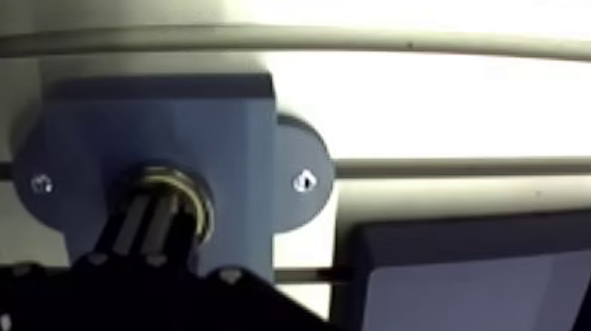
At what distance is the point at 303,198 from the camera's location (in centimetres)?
20.9

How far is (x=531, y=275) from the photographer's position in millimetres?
242

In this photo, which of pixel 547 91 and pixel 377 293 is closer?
pixel 547 91

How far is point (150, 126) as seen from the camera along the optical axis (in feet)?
0.581

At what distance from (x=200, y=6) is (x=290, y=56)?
35mm

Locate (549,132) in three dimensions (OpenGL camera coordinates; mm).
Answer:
(102, 13, -217)

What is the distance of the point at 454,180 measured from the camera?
22.4 centimetres

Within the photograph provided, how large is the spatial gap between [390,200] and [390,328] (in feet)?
0.208

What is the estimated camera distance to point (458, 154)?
8.58 inches

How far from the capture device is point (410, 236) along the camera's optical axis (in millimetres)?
220

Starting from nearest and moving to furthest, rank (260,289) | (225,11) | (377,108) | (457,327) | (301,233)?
(260,289) < (225,11) < (377,108) < (301,233) < (457,327)

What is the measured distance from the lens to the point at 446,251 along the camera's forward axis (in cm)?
21.0

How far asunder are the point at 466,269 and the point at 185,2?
156mm

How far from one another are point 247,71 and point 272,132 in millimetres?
28

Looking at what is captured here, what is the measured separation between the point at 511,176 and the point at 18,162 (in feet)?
0.632

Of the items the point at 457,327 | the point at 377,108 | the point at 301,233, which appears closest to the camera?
the point at 377,108

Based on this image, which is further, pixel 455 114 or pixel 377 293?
pixel 377 293

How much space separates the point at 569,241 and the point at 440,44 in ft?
0.309

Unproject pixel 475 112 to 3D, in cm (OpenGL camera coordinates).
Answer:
(6.8, 2.0, -21.1)

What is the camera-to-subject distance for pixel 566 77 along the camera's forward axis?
20.8cm

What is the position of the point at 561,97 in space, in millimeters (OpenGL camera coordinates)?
(105, 27, -211)

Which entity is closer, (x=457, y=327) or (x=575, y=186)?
(x=575, y=186)

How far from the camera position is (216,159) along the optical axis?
0.184m
